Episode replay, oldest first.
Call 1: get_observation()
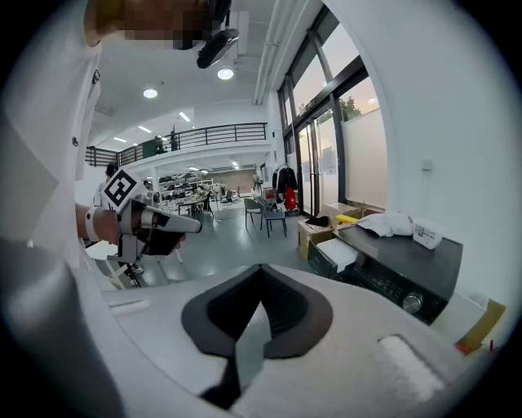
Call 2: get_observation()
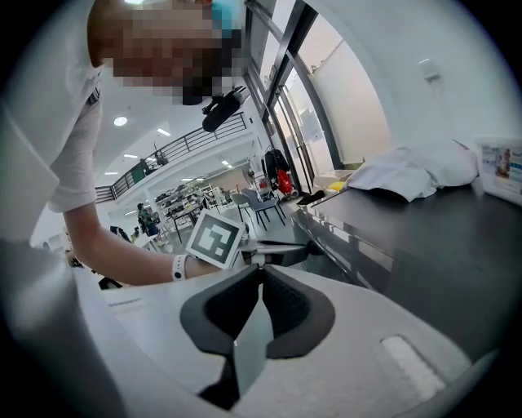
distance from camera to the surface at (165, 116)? 12.7 ft
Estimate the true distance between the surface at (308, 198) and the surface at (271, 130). 9.8 ft
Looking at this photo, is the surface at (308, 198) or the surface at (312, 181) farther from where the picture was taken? the surface at (312, 181)
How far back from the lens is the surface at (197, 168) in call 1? 16.7 ft
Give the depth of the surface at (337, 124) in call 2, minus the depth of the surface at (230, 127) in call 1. -11.6 ft
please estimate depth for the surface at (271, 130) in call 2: 11.1 ft
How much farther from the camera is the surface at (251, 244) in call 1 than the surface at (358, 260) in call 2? 7.0 ft
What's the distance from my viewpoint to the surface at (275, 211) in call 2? 9.3 ft
